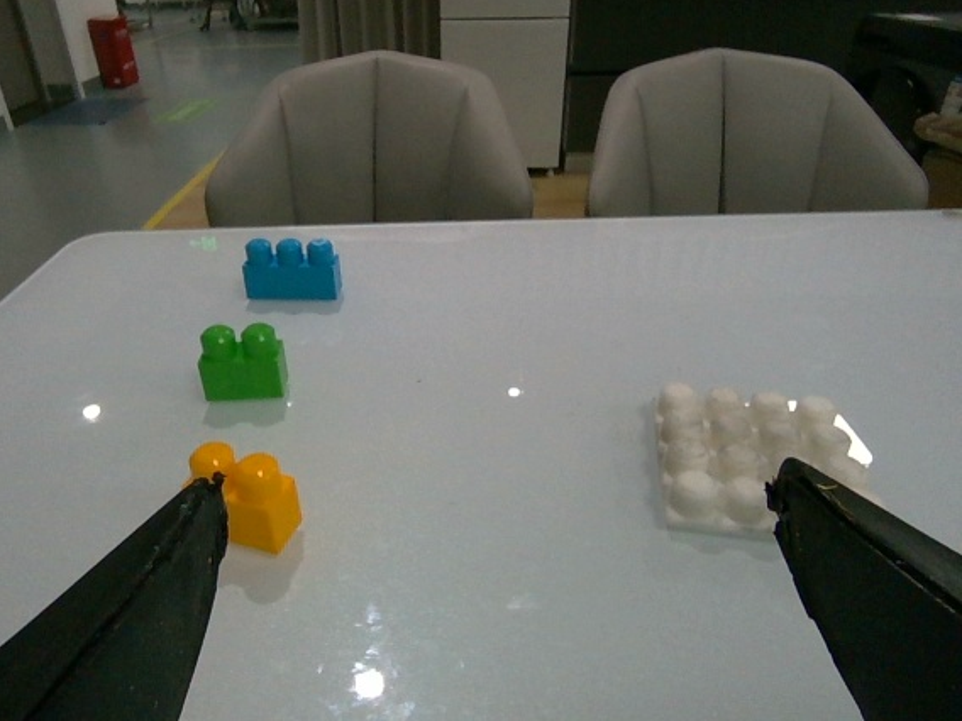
Is the yellow block at <249, 495> leftward or rightward of the gripper? left
What advance is still needed to bring the fingertips level with the yellow block at <249, 495>? I need it in mm. about 217 millimeters
